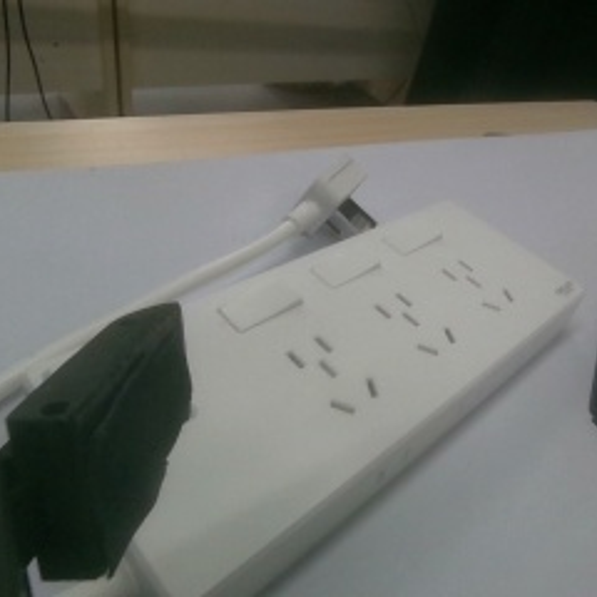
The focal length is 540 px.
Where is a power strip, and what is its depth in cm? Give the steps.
Pixel: (354, 347)
Opposite edges: (237, 285), (396, 473)
Apparent span = √((396 - 237)² + (473 - 285)²) = 246 px
Actual span ≈ 8.8 cm
Distance = focal length × actual span / apparent span = 540 × 8.8 / 246 = 19.3 cm
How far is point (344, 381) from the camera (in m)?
0.178
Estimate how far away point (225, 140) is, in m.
0.380
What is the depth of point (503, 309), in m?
0.225
